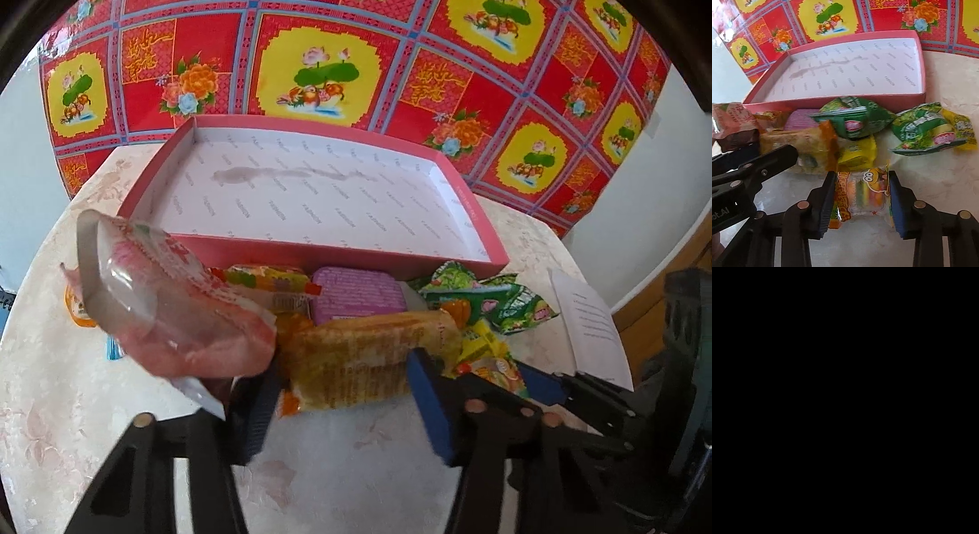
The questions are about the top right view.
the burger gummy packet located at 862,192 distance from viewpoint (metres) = 0.100
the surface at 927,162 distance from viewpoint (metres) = 0.121
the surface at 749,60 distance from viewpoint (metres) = 0.367
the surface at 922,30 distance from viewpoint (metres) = 0.198
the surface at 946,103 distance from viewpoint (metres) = 0.148
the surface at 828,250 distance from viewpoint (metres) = 0.104
